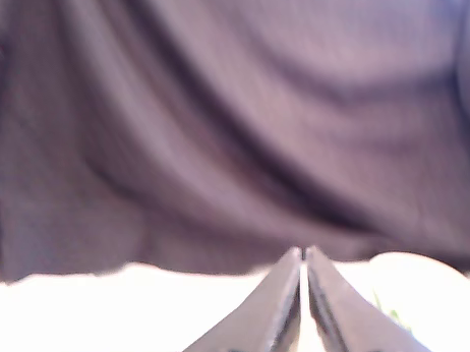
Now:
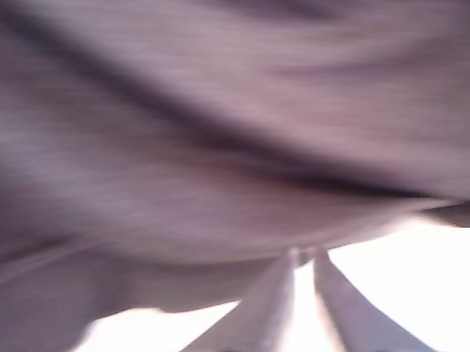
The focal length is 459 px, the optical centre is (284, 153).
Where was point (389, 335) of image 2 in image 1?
on the gripper
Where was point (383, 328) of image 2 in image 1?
on the gripper
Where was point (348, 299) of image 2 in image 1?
on the gripper
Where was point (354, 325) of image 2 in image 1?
on the gripper
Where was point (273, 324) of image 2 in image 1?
on the gripper
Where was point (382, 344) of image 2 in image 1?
on the gripper
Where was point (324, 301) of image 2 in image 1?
on the gripper
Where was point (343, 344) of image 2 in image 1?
on the gripper
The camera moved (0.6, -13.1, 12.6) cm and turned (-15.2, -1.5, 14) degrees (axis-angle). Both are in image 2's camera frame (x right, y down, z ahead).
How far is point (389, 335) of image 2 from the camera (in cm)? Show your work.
Match in image 1: it moves with the camera, so can't triangulate
Estimated depth ≈ 8.4 cm
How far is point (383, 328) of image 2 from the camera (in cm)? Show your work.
Match in image 1: it moves with the camera, so can't triangulate
Estimated depth ≈ 8.6 cm
